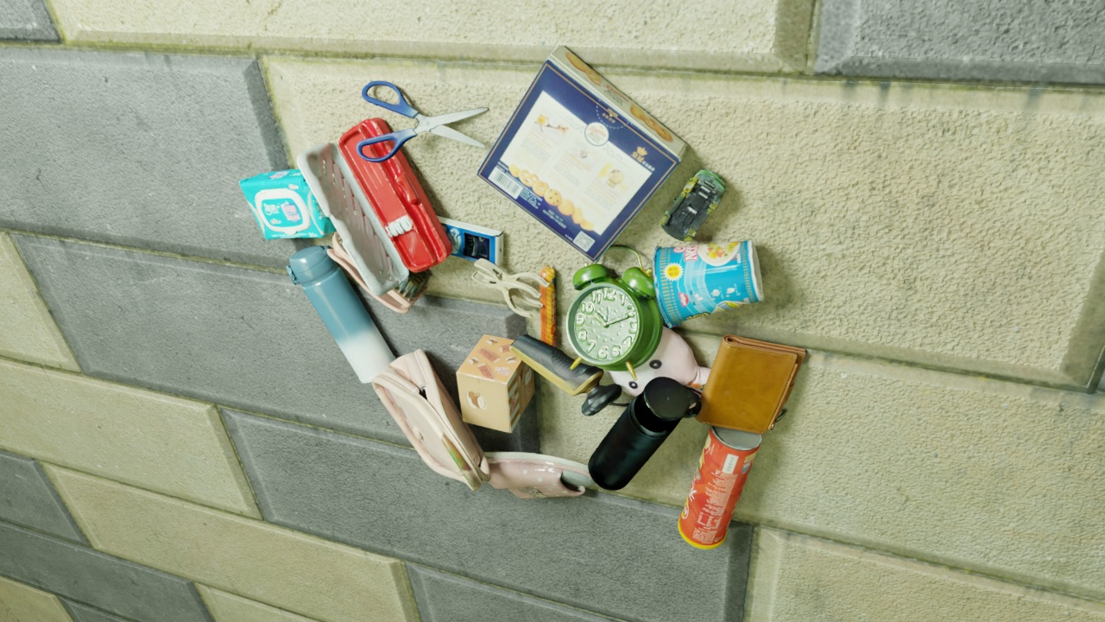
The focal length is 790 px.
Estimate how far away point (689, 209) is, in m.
0.871
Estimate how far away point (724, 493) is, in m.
1.058
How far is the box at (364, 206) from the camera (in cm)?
99.2
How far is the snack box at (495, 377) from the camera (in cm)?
112.0
